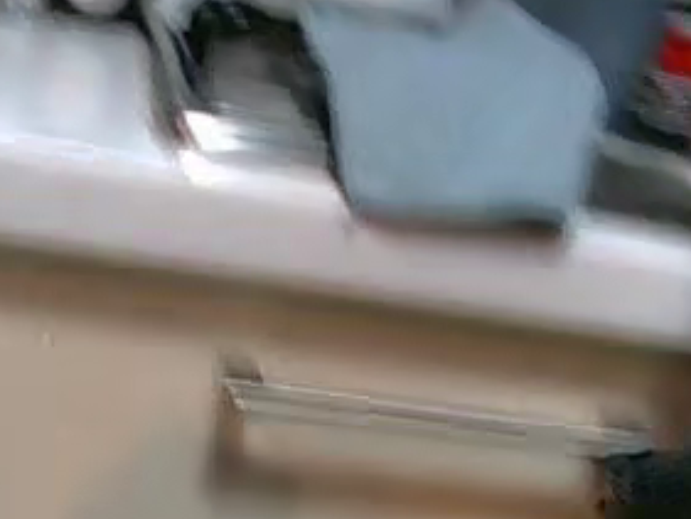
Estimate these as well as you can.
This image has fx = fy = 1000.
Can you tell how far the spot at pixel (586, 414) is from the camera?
Looks like 45.3cm.
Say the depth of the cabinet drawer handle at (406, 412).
Its depth is about 43.2cm.
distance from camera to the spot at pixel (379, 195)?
Close to 38.9cm.
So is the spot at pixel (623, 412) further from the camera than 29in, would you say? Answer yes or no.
no
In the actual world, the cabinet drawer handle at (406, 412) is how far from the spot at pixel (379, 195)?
Around 10.0cm, point to point.
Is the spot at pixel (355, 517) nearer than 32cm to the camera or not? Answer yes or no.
no
